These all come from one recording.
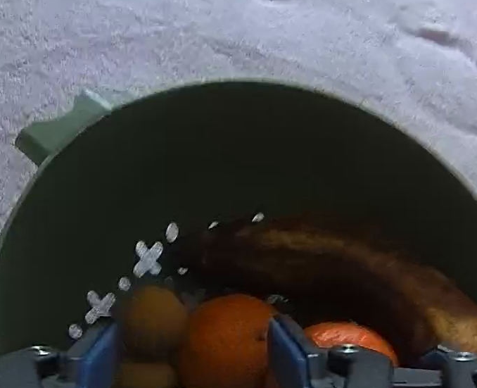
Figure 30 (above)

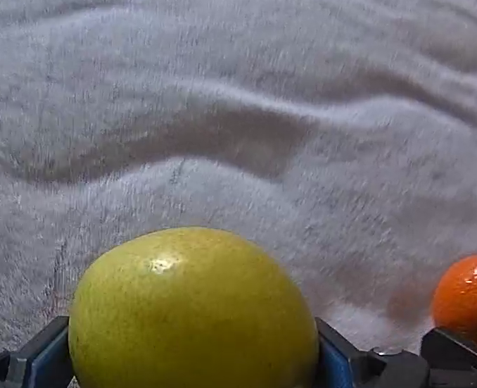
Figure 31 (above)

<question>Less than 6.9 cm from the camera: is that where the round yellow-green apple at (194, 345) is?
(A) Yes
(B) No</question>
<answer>B</answer>
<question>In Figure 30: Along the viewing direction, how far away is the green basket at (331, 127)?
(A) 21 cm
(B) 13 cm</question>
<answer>A</answer>
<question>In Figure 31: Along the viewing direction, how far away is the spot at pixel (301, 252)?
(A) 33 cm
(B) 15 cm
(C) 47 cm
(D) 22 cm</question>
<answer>D</answer>
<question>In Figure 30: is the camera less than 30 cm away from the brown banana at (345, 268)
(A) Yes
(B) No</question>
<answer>A</answer>
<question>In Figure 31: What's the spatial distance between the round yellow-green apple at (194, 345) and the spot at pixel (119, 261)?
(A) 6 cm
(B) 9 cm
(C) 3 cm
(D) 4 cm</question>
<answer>C</answer>
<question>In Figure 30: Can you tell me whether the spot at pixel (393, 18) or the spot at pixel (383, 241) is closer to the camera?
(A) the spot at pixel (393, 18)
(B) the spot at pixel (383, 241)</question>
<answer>B</answer>
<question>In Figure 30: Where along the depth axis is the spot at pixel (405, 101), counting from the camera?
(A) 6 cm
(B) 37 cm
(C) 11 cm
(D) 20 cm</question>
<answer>B</answer>
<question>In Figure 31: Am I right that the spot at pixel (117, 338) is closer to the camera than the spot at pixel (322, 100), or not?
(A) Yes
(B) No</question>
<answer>A</answer>
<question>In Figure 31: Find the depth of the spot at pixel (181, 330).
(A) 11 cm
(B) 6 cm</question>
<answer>A</answer>
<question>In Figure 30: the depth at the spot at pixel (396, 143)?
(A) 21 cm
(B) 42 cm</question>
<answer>A</answer>
